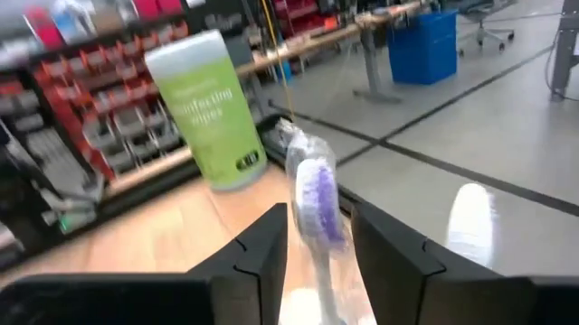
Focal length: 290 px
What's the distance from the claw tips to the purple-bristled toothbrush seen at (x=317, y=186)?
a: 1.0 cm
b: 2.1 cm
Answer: a
